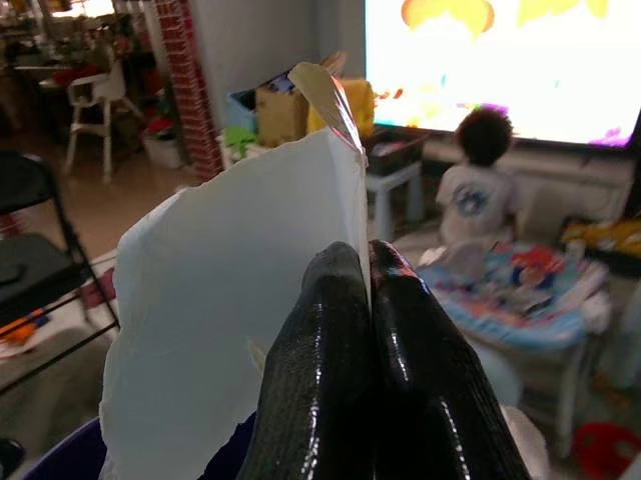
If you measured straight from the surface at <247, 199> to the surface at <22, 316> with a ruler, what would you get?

around 104.1 cm

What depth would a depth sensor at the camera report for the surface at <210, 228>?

around 13.1 cm

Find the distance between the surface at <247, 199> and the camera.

around 13.0 cm

